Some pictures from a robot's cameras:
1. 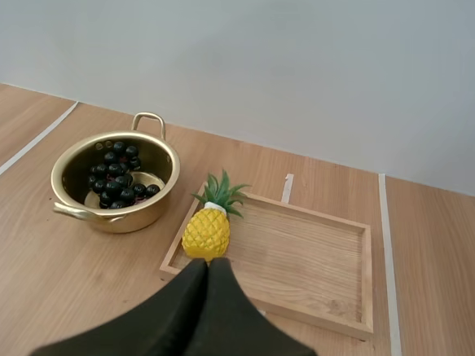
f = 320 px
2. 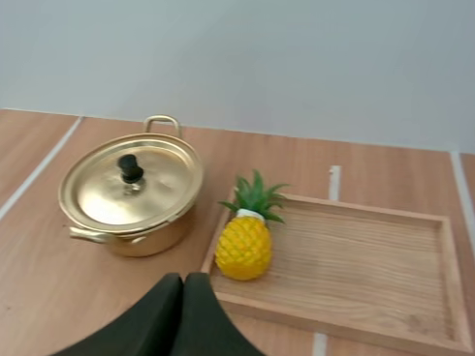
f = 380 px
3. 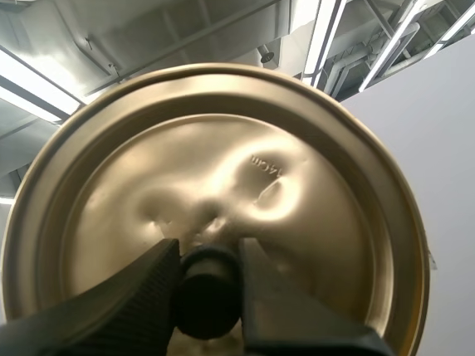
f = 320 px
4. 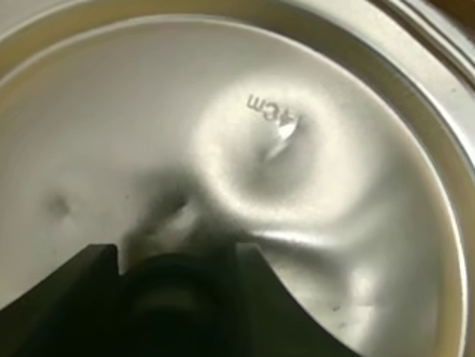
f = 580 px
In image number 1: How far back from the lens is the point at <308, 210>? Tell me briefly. 18.4 inches, roughly.
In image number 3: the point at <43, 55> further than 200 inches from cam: No
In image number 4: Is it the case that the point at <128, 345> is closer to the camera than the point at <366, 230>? Yes
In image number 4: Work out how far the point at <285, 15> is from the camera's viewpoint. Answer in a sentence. I'd say 5.0 inches.
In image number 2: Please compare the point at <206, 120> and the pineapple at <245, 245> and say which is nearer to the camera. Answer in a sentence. The pineapple at <245, 245> is nearer.
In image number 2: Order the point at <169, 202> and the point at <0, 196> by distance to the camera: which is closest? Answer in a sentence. The point at <169, 202> is closest.
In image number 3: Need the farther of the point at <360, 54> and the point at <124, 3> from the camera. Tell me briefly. The point at <360, 54>, I'd say.
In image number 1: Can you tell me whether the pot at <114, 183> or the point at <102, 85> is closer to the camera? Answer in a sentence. The closer one is the pot at <114, 183>.
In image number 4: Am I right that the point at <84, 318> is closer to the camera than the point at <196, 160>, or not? Yes
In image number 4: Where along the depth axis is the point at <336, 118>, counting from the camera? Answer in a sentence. The depth is 5.2 inches.
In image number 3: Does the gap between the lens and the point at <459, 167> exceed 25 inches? No
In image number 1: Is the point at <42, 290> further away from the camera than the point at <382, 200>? No
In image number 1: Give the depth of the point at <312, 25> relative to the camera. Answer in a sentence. I'd estimate 17.1 inches.
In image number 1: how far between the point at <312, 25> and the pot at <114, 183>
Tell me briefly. Around 13.8 inches, point to point.
